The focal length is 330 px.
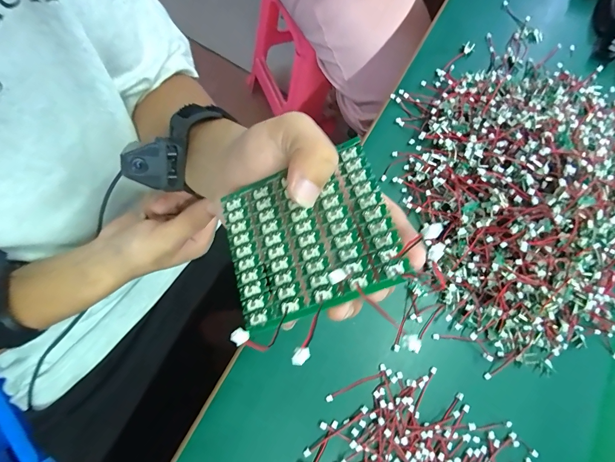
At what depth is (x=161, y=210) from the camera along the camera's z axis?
0.951 feet

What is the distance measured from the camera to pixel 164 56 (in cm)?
29.7

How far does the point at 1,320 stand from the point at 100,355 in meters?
0.137

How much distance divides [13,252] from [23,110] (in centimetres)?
12.7

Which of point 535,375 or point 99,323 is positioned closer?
point 535,375

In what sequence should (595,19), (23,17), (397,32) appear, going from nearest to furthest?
(23,17), (595,19), (397,32)

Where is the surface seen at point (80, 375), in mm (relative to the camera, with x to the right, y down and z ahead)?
(-260, 166, 375)

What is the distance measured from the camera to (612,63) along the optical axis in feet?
1.327

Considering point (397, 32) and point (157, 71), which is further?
point (397, 32)

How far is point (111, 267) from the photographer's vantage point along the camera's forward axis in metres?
0.274

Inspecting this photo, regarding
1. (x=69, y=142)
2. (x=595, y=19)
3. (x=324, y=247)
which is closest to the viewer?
(x=324, y=247)

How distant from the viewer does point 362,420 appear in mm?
254

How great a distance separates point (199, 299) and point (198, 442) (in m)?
0.241

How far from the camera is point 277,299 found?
0.166 meters

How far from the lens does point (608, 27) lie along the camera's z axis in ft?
1.345

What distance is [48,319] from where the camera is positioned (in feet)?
0.919

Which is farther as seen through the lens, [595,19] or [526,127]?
[595,19]

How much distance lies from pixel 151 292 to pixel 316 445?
0.262 m

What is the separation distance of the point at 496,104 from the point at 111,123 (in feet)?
1.191

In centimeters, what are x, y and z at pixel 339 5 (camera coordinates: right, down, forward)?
(5.3, -36.5, 53.3)

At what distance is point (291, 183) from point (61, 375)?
391 mm

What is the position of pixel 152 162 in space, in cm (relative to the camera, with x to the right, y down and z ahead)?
(-10.7, -4.7, 22.8)

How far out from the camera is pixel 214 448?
9.60 inches
